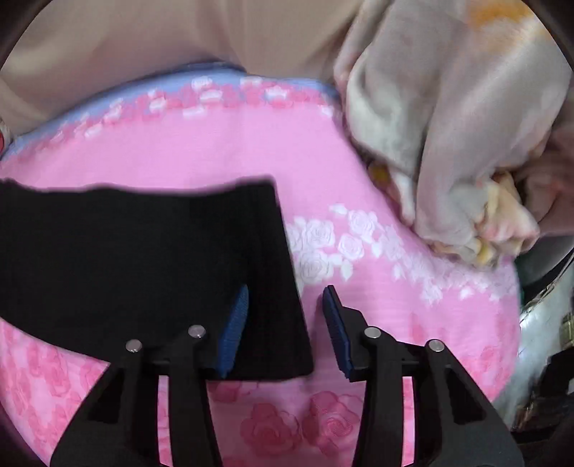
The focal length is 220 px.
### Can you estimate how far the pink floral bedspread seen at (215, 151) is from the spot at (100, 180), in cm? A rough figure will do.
about 14 cm

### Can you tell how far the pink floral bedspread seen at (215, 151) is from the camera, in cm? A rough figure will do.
about 20 cm

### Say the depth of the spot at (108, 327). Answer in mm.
about 96 mm

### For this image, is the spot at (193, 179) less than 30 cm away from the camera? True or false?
true

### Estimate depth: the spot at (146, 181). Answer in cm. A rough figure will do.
about 17 cm

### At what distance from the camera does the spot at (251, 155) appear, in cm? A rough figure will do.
about 21 cm

